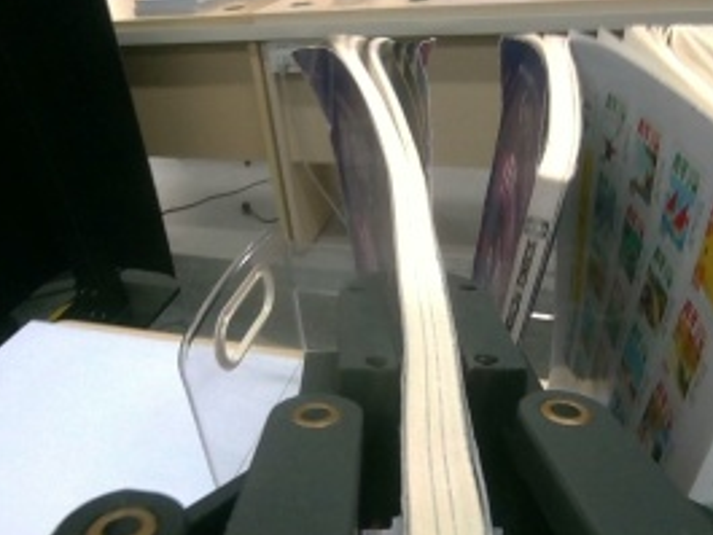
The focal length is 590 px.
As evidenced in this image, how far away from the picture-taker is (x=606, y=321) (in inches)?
10.69

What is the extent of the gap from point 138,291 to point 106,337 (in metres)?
1.243

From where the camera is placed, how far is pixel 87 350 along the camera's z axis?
0.537m

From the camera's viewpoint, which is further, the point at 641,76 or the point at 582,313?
the point at 582,313

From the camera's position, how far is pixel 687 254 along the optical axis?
188 millimetres

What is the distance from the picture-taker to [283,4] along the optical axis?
160.7cm

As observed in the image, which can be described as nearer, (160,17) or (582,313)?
(582,313)

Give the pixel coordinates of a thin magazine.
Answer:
[429,361]

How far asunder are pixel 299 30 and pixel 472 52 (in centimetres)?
43.9

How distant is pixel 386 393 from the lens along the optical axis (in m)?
0.078

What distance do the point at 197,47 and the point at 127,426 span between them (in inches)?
55.07

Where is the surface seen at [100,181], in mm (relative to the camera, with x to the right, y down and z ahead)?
(-652, -220, 1494)

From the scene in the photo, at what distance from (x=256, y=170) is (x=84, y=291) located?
1.033 m

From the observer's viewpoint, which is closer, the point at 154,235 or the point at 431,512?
the point at 431,512

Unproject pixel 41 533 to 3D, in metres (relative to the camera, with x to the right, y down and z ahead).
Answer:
(-0.206, 0.175, 0.376)

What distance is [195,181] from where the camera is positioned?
8.174 ft

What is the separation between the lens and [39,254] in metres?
1.627

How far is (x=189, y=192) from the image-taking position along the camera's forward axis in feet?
7.909
